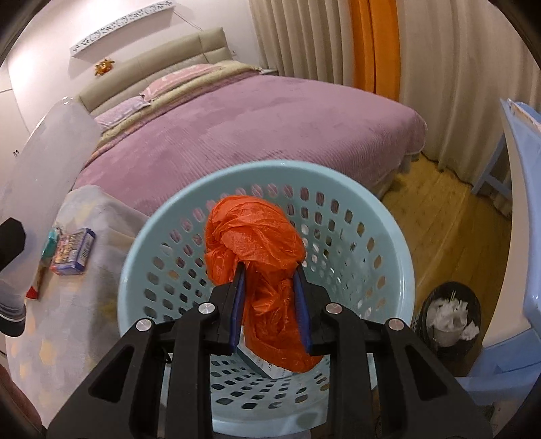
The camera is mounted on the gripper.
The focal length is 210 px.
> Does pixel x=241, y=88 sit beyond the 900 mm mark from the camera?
yes
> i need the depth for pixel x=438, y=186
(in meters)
1.053 m
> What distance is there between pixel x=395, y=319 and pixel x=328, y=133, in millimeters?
639 mm
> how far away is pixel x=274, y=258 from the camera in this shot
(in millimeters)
105 mm
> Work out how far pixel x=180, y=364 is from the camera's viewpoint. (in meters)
0.047 m
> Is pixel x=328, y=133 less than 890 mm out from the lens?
yes
